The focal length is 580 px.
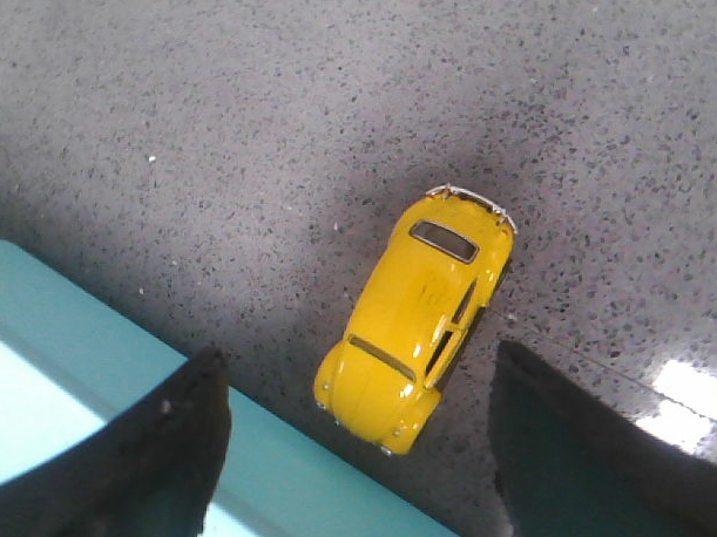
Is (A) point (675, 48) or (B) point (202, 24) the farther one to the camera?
(B) point (202, 24)

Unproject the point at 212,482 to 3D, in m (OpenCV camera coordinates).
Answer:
(-0.027, 0.039, 0.107)

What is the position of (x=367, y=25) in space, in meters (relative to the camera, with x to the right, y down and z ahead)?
(0.004, -0.114, 0.268)

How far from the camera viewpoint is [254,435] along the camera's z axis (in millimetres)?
213

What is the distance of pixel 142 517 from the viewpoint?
0.243 ft

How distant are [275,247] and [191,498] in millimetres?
180

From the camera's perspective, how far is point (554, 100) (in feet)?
0.789

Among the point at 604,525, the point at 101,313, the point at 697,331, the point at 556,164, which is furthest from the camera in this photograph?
the point at 101,313

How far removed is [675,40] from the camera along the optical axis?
230mm

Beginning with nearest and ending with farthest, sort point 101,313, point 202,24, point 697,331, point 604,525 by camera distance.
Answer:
1. point 604,525
2. point 697,331
3. point 101,313
4. point 202,24

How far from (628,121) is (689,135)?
22 mm

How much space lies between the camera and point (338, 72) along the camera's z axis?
26.9 cm

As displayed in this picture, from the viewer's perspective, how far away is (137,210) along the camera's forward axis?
0.961 feet

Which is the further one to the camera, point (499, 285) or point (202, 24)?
point (202, 24)

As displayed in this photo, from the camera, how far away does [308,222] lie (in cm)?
26.6

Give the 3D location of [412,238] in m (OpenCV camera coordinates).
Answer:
(0.020, -0.011, 0.218)

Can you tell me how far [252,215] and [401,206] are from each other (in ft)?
0.237

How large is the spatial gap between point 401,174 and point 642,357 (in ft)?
0.394

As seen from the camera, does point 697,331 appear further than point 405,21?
No

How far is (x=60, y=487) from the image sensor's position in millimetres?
65

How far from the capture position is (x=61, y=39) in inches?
12.60

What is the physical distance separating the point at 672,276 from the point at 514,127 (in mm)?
85

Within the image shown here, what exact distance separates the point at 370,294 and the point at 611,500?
0.497 ft
